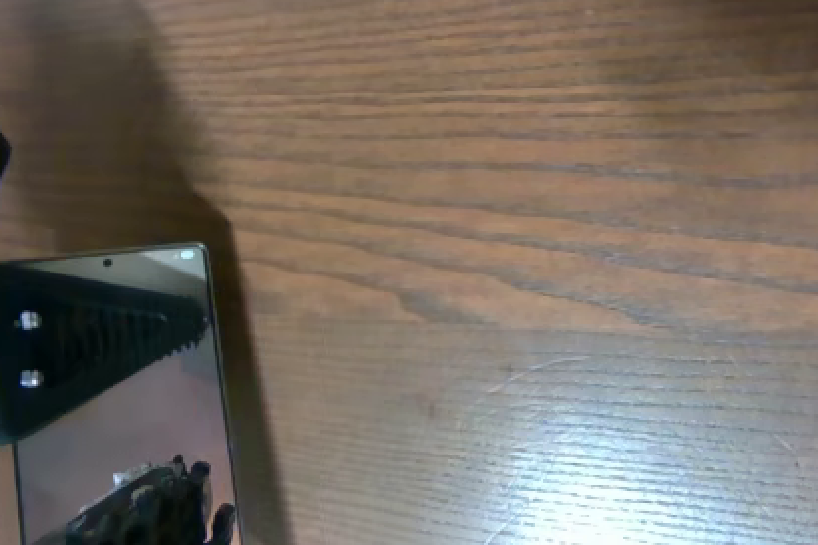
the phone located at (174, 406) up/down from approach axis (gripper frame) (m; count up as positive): -0.10
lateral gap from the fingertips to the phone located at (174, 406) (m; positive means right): -0.15
